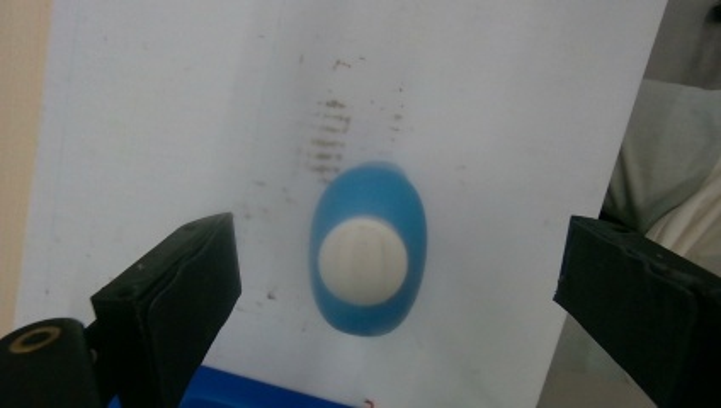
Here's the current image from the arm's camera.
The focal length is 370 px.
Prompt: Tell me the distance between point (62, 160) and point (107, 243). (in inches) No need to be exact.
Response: 3 inches.

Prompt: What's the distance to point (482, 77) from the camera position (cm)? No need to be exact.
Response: 30 centimeters.

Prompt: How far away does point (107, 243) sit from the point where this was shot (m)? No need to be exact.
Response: 0.34 meters.

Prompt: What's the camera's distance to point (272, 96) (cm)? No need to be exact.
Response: 31 centimeters.

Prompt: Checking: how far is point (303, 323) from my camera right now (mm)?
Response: 335 millimeters.

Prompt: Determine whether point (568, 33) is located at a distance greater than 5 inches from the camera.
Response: Yep.

